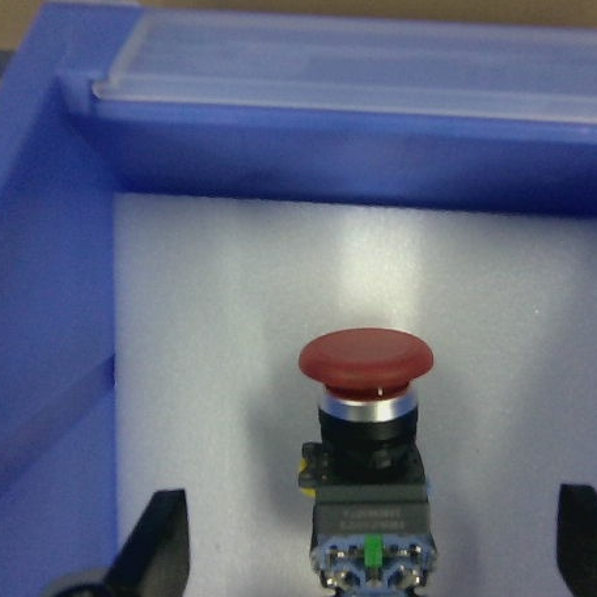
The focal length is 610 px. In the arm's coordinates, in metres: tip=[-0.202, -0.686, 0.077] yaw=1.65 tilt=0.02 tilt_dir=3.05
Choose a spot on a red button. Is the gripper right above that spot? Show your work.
Red button: pixel (364, 364)
Where the gripper would land: (367, 488)
Offset right in the picture: about 0.000 m
Offset up in the picture: about 0.034 m
Picture right, in the arm's axes = (cos(yaw), sin(yaw)) = (cos(1.65), sin(1.65)) = (-0.079, 0.997)
Picture up, in the arm's axes = (-sin(yaw), cos(yaw)) = (-0.997, -0.079)
Move = offset right * picture right + offset up * picture up = 0.000 * (-0.079, 0.997) + 0.034 * (-0.997, -0.079) = (-0.034, -0.003) m
Goal = tip + move = (-0.202, -0.686) + (-0.034, -0.003) = (-0.236, -0.689) m
Length of the move = sqrt((-0.034)^2 + (-0.003)^2) = 0.034 m
Lined up (within 0.02 m)? 0.034 >= 0.02, so no
